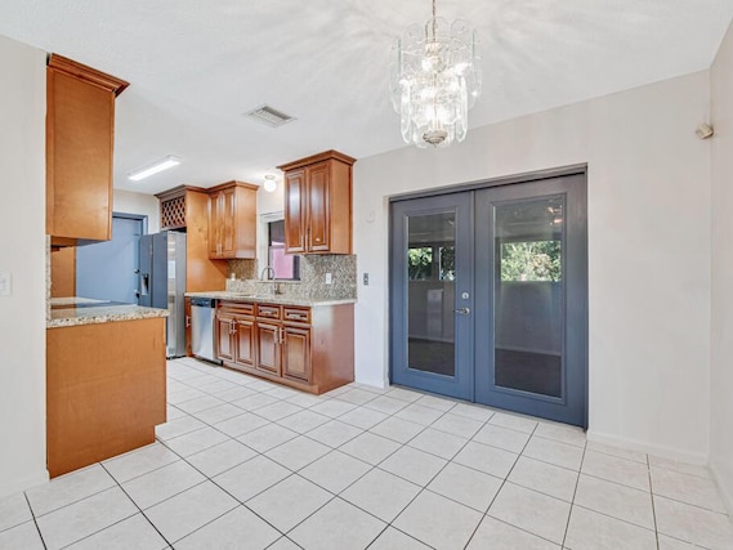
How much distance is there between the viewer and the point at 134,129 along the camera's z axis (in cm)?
320

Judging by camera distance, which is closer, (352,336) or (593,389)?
(593,389)

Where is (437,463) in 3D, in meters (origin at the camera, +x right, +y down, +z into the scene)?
(0.45, 1.18, 2.21)

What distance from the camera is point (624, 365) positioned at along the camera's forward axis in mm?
2355

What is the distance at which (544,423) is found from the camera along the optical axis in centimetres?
277

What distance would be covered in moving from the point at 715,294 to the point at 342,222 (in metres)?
3.04

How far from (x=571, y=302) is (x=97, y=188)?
11.1ft

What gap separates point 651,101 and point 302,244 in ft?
10.7

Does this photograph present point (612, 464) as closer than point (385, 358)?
Yes

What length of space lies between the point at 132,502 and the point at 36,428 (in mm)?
721

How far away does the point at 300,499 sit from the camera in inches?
74.0

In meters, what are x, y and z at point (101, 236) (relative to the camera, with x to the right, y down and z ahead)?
(-1.71, -0.25, 2.36)

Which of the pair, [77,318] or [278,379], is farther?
[278,379]

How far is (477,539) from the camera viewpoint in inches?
61.7

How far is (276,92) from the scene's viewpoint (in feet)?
8.27

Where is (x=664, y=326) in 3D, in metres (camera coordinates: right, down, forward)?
(1.92, 0.33, 2.22)

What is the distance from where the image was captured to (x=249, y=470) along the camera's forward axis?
2159 mm

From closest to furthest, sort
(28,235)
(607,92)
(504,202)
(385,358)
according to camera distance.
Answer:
(28,235) < (607,92) < (504,202) < (385,358)

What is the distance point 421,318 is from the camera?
352 centimetres

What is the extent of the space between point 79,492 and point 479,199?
11.0ft

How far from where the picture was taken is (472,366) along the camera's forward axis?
317cm

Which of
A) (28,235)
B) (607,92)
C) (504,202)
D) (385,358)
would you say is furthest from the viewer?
(385,358)

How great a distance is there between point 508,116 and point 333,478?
9.44 ft
